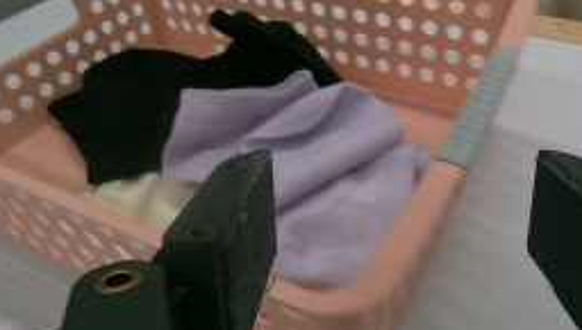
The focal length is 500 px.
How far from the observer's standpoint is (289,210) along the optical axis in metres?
0.24

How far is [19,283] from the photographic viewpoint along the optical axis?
0.845 feet

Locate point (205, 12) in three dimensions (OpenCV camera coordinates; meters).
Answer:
(-0.060, -0.111, 0.371)

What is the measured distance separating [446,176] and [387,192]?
0.291 ft

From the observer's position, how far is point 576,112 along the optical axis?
0.944ft

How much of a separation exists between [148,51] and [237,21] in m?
0.10

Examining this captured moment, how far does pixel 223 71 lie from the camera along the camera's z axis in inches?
12.27

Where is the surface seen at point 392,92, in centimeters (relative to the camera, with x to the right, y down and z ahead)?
(6.7, -4.7, 31.7)

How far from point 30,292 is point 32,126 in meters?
0.13

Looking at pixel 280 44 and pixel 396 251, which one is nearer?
pixel 396 251

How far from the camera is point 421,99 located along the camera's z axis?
0.31 metres

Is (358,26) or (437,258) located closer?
(437,258)

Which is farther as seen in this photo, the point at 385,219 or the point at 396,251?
the point at 385,219

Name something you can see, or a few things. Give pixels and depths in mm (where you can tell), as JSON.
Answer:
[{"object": "lavender cloth", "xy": [317, 162], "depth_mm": 243}, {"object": "pink basket", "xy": [385, 308]}]

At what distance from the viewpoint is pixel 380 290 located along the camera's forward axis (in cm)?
12.6

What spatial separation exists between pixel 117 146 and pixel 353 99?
13.8cm

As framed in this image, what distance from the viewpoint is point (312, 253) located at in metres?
0.22

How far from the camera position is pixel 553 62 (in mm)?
328
